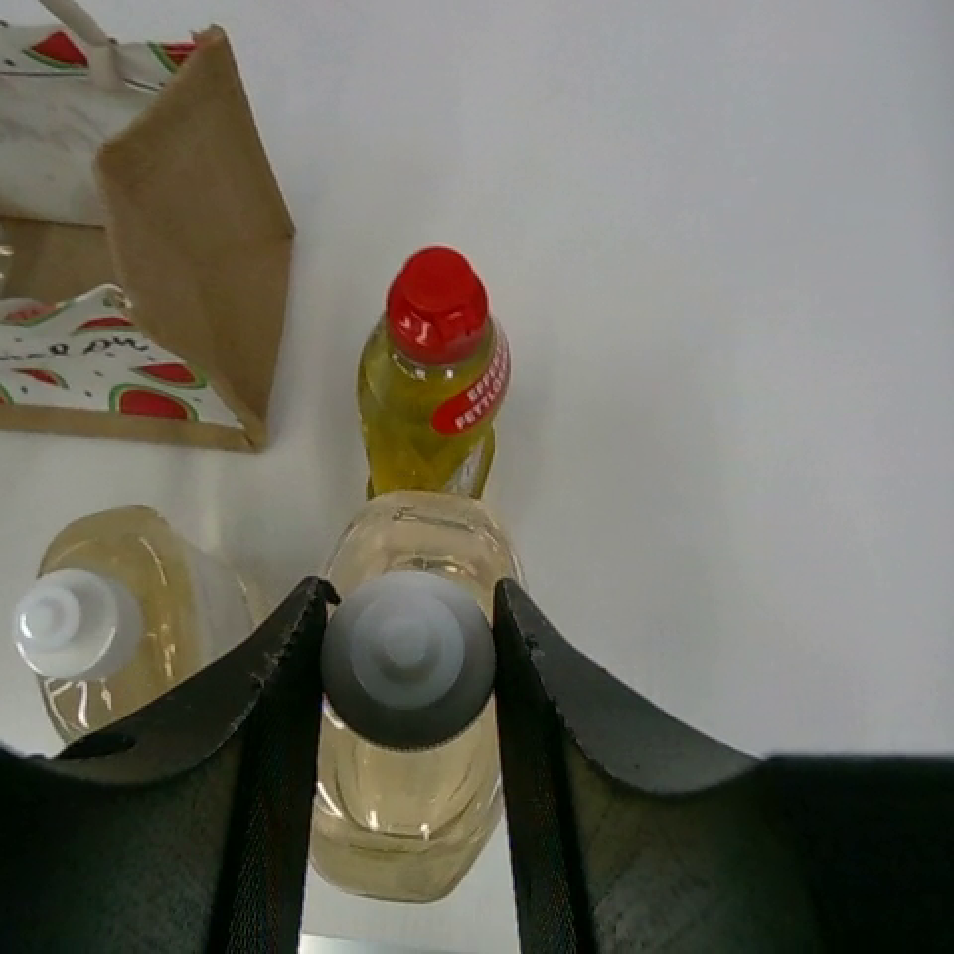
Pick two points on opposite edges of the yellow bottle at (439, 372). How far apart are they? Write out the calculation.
Actual span ~ 4.8 cm
Endpoints: (358, 372), (507, 372)
Span in the image = 507 - 358 = 149 px
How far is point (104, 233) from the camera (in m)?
0.44
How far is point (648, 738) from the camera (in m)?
0.08
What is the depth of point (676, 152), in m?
0.47
